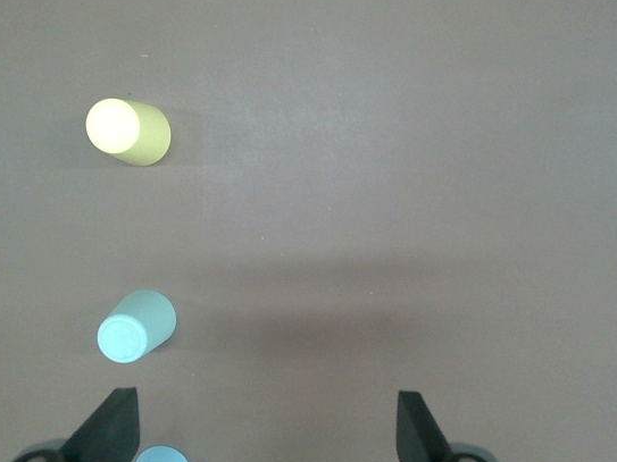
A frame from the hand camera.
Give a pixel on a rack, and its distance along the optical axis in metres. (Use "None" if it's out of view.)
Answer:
None
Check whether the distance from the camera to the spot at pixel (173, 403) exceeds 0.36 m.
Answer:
yes
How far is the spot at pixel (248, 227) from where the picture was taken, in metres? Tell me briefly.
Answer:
About 0.553 m from the camera.
